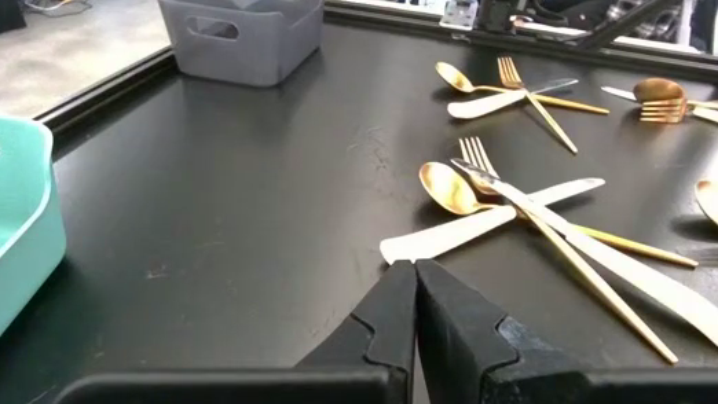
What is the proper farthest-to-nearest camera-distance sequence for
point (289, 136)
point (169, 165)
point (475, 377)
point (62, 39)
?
1. point (62, 39)
2. point (289, 136)
3. point (169, 165)
4. point (475, 377)

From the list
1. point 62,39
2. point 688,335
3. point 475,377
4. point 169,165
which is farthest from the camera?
point 62,39

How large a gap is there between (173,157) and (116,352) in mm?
192

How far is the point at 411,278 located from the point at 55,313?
0.246m

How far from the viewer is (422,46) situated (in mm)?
654

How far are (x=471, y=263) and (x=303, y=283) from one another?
11.4cm

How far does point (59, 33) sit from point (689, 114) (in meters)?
3.484

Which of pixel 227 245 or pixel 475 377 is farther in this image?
pixel 227 245

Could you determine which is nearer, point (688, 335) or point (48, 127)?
point (688, 335)

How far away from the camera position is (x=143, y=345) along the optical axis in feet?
0.786

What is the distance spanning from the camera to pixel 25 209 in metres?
0.285

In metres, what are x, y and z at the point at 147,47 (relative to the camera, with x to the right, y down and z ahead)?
(-1.318, -0.967, 2.809)

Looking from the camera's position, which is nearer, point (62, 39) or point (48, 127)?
point (48, 127)

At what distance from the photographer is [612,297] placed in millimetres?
273

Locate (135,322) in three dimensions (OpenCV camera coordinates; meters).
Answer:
(-0.125, 0.067, 0.251)

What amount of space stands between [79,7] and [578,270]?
4.113 metres

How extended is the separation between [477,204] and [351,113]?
0.617 ft

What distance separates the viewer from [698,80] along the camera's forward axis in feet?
2.039

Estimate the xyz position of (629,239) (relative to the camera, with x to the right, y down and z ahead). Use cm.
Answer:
(20.6, 2.9, 33.1)

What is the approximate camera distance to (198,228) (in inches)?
12.40

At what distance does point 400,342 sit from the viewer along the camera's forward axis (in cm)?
6.5

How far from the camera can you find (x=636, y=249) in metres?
0.317

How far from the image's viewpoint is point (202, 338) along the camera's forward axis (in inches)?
9.65
